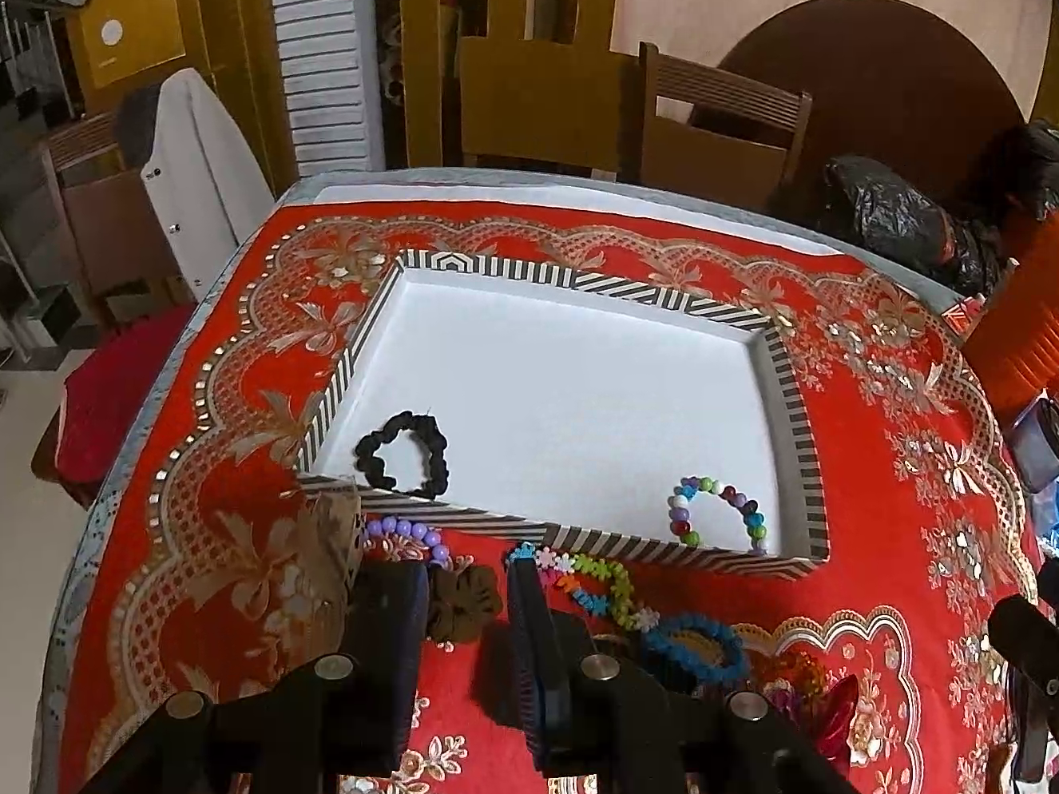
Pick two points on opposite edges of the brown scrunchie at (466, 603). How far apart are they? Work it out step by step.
Real span ≈ 4.4 cm
Opposite edges: (463, 643), (467, 562)
Apparent span = √((467 - 463)² + (643 - 562)²) = 81 px
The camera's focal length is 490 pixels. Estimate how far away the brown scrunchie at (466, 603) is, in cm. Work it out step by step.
Depth = focal length × real span / apparent span = 490 × 4.4 / 81 = 26.6 cm
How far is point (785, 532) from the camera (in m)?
0.28
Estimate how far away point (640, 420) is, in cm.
33.5
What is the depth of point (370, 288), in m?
0.42
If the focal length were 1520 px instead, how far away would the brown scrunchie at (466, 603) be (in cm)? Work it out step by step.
Depth = focal length × real span / apparent span = 1520 × 4.4 / 81 = 82.6 cm
